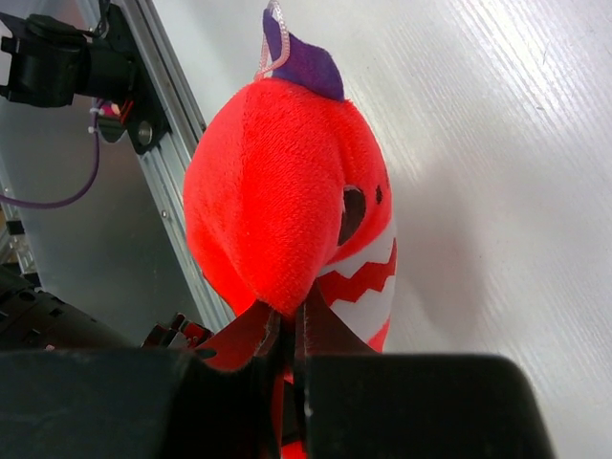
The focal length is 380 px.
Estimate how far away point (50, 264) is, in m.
0.692
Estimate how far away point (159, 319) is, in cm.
51.3
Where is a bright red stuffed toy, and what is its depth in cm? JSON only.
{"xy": [288, 188], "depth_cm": 11.1}
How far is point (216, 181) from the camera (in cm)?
12.1
